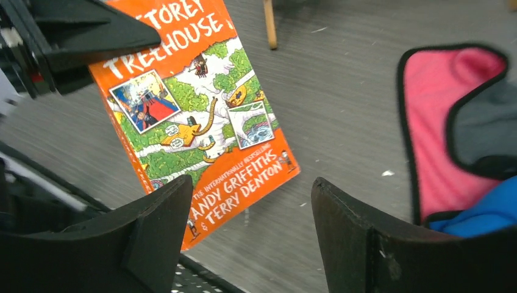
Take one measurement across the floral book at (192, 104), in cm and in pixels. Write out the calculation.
True span ≈ 12.9 cm
Edges: (120, 138), (255, 76)
Span in the image = sqrt((255 - 120)^2 + (138 - 76)^2) = 149 px
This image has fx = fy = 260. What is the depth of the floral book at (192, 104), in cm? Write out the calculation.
Distance = focal length * true span / span in the image = 260 * 12.9 / 149 = 22.5 cm
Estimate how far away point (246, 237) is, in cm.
31.2
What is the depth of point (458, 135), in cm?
30.7
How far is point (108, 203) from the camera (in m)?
0.356
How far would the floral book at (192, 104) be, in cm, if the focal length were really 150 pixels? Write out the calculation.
Distance = focal length * true span / span in the image = 150 * 12.9 / 149 = 13.0 cm
